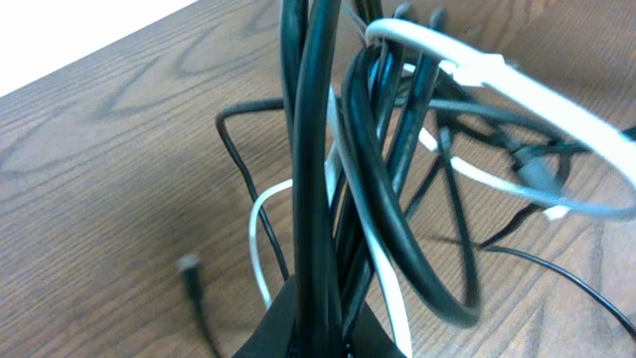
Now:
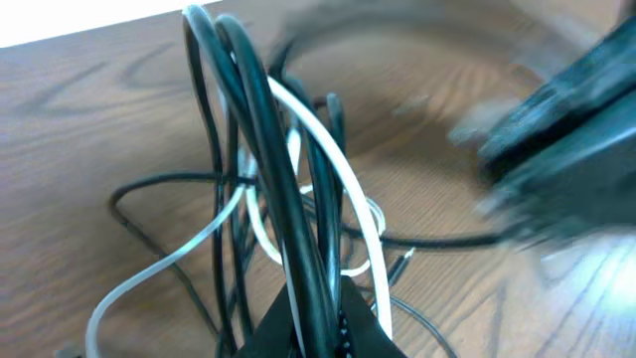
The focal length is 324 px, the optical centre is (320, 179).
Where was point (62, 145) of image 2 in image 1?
[135, 140]
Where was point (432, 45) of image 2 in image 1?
out of view
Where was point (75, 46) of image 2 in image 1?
[127, 48]
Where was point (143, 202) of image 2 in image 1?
[215, 180]
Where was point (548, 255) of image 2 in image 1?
out of view
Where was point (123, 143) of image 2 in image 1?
[187, 129]
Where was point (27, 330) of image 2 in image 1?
[143, 303]
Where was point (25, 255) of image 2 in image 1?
[127, 240]
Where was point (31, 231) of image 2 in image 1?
[127, 219]
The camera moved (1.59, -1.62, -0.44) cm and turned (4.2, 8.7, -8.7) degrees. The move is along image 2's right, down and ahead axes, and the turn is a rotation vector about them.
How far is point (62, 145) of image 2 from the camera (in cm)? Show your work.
Match in image 1: (135, 140)
Lens distortion: small
Without the rotation = (135, 140) rotated by (-4.2, -8.7, 8.7) degrees = (73, 127)
Parallax in y = 127 - 145 = -18 px
Pixels from centre = 127 - 179 = -52 px
Depth = (focal length * move down - pixels from centre * move ahead) / parallax = (324 * (-1.62) - (-52) * (-0.44)) / (-18) = (-524.88 - 22.88) / (-18) = -547.76 / (-18) = 30.4 cm
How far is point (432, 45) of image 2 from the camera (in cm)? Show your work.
Match in image 1: out of view, so can't triangulate
Depth by eye: about 55.3 cm
